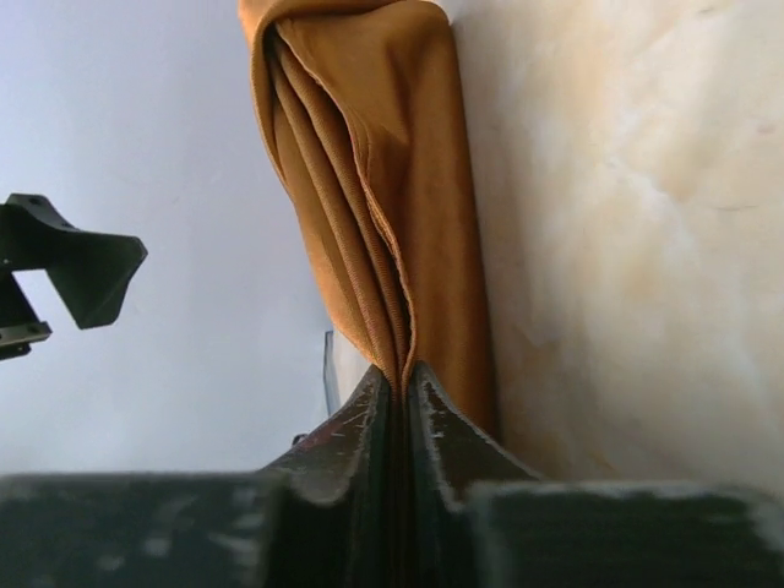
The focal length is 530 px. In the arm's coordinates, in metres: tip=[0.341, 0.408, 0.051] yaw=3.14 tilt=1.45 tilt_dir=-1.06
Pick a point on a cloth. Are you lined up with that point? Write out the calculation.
Cloth: at (353, 58)
Spot straight below the gripper: (464, 371)
Offset right in the picture ≈ -0.002 m
Offset up in the picture ≈ 0.096 m
Picture right, in the arm's axes = (cos(yaw), sin(yaw)) = (cos(3.14), sin(3.14)) = (-1.000, 0.002)
Picture up, in the arm's axes = (-sin(yaw), cos(yaw)) = (-0.002, -1.000)
Move = offset right · picture right + offset up · picture up = -0.002 · (-1.000, 0.002) + 0.096 · (-0.002, -1.000) = (0.002, -0.096) m
New position = tip + move = (0.341, 0.408) + (0.002, -0.096) = (0.343, 0.312) m
Distance to move = √(0.002² + (-0.096)²) = 0.096 m
Lined up (within 0.02 m)? 0.096 ≥ 0.02, so no
